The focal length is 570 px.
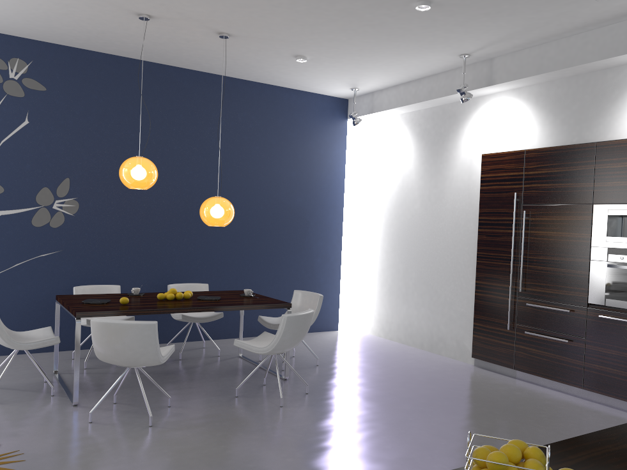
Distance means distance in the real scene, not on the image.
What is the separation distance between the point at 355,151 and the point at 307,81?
1660 mm

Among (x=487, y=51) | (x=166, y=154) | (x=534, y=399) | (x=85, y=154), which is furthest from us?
(x=166, y=154)

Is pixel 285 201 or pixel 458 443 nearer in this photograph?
pixel 458 443

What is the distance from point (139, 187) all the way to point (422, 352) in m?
4.15

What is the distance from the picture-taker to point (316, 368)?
20.6 feet

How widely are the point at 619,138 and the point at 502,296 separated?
2.03 metres

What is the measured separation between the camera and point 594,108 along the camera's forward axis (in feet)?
18.3

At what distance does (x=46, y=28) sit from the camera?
5.86m

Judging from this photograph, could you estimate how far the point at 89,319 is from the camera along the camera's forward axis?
5.79 meters

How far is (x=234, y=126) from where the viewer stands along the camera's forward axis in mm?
7564

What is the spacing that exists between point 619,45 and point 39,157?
5.97m

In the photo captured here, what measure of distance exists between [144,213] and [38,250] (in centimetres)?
127

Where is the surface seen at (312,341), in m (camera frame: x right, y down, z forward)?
(-0.01, 1.45, 7.72)

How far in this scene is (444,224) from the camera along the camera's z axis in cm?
721

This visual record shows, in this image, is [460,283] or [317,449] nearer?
[317,449]

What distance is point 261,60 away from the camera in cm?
669

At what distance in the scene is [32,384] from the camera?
5.21m

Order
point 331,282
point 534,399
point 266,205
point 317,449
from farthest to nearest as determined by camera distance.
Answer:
point 331,282 > point 266,205 > point 534,399 > point 317,449

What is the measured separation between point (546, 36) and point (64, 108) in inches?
204

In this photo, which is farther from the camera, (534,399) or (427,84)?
(427,84)

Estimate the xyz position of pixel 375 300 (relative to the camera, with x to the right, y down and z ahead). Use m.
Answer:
(0.91, 0.96, 8.34)

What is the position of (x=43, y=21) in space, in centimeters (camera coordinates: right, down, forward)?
(-270, -213, 565)

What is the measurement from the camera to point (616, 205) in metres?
5.29
